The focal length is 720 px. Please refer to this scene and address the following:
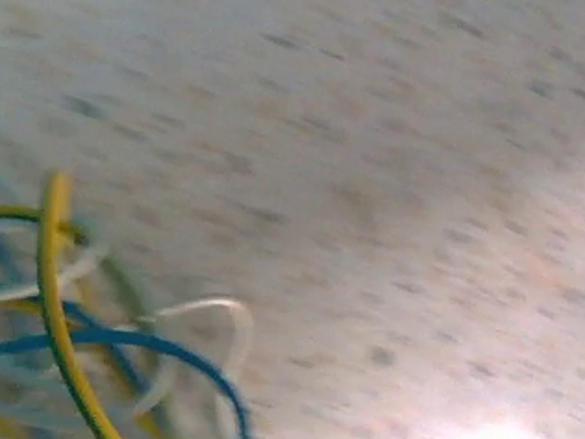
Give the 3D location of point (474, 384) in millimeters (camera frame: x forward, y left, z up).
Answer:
(153, -40, -36)

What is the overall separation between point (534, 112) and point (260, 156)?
0.212 feet

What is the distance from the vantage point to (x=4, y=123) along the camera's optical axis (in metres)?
0.13

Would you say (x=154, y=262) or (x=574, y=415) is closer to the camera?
(x=154, y=262)

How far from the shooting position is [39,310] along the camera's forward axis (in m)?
0.13

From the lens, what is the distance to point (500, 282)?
6.15 inches

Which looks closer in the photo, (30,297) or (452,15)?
(30,297)

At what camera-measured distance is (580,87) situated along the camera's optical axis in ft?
0.54

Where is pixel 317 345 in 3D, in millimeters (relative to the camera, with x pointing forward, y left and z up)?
(144, -5, -25)

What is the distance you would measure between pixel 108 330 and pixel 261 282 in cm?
3.0

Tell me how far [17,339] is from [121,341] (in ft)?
0.06

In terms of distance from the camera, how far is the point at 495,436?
154 millimetres

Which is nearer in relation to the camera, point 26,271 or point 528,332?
point 26,271

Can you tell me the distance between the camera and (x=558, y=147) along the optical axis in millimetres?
162

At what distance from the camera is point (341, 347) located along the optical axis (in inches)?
5.73

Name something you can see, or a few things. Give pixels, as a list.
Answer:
- cables [56, 404]

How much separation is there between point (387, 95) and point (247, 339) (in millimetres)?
58

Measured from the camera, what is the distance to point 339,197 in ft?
0.48
